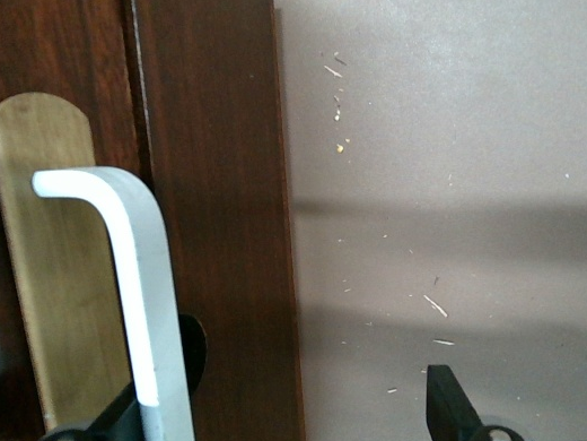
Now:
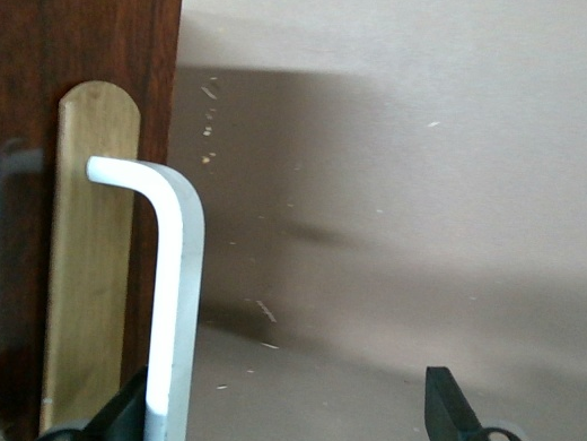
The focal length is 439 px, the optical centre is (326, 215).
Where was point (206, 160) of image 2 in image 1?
[341, 148]
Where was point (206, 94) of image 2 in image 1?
[331, 73]
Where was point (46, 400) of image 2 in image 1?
moved
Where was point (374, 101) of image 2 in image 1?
[547, 44]
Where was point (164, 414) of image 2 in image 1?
moved
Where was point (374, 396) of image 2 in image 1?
[582, 386]
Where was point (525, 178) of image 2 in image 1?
out of view
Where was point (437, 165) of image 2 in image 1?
out of view
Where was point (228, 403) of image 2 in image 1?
[402, 407]
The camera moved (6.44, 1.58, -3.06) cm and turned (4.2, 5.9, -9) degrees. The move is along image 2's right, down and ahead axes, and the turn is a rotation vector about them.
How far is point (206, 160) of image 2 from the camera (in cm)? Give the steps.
In image 1: (341, 148)
Lens distortion: small
Without the rotation = (341, 148) rotated by (-4.2, -5.9, 9) degrees = (304, 180)
Parallax in x = 304 − 206 = 98 px
Pixels from centre = 304 − 326 = -22 px
Depth = (focal length × move right − pixels from centre × move ahead) / parallax = (439 × 6.44 − (-22) × (-3.06)) / 98 = (2827.16 − 67.32) / 98 = 2759.84 / 98 = 28.2 cm
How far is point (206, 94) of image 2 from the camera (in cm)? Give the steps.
In image 1: (331, 73)
Lens distortion: small
Without the rotation = (331, 73) rotated by (-4.2, -5.9, 9) degrees = (306, 106)
Parallax in x = 306 − 206 = 100 px
Pixels from centre = 306 − 326 = -20 px
Depth = (focal length × move right − pixels from centre × move ahead) / parallax = (439 × 6.44 − (-20) × (-3.06)) / 100 = (2827.16 − 61.2) / 100 = 2765.96 / 100 = 27.7 cm
